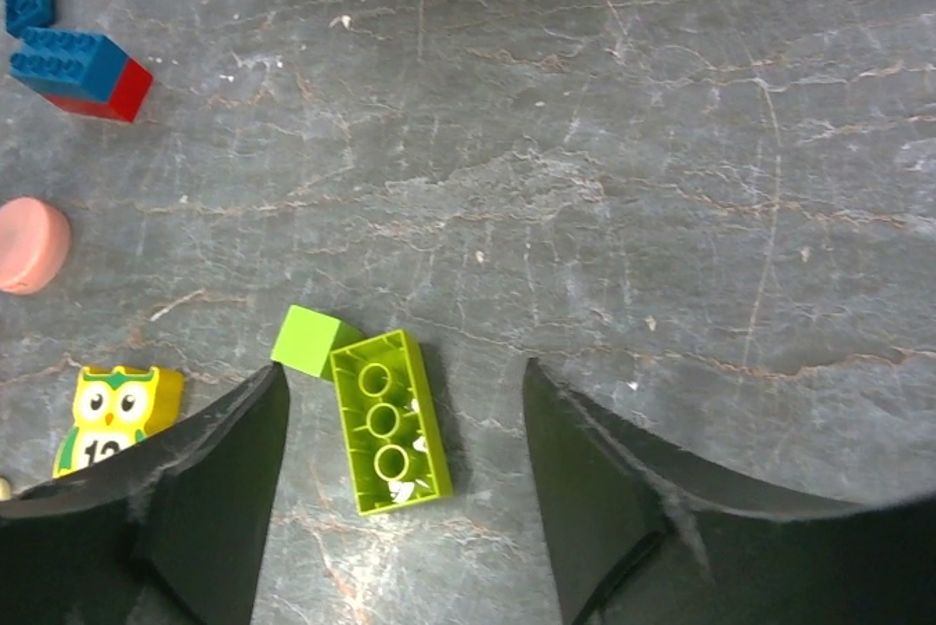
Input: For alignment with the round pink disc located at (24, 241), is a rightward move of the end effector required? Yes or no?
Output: No
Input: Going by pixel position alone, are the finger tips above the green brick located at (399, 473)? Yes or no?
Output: Yes
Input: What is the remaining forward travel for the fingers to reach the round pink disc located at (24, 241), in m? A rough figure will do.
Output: 0.15 m
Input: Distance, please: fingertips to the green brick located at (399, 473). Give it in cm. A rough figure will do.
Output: 9 cm
